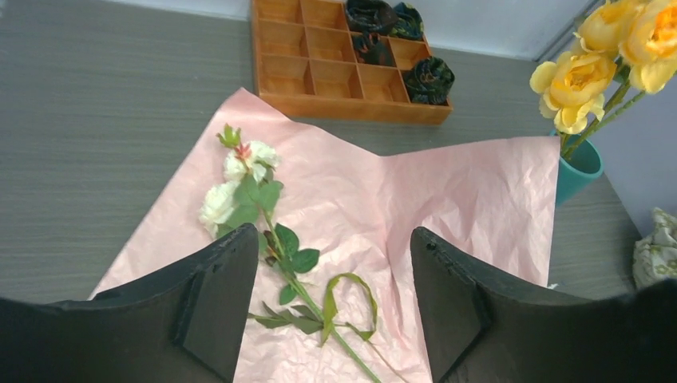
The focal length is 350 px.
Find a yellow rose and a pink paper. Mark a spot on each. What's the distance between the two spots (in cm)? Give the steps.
Yellow rose: pixel (572, 80), depth ≈ 27.4 cm
Pink paper: pixel (471, 191), depth ≈ 42.3 cm
Offset across the image ≈ 9.1 cm
Depth offset = 42.3 - 27.4 = 14.9 cm
Straight-line distance = sqrt(offset across the image^2 + depth offset^2) = sqrt(9.1^2 + 14.9^2) = 17.5 cm
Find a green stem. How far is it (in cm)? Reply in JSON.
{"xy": [292, 281], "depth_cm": 42.9}
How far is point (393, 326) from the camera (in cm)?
44.7
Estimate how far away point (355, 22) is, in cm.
63.6
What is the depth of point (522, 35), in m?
0.825
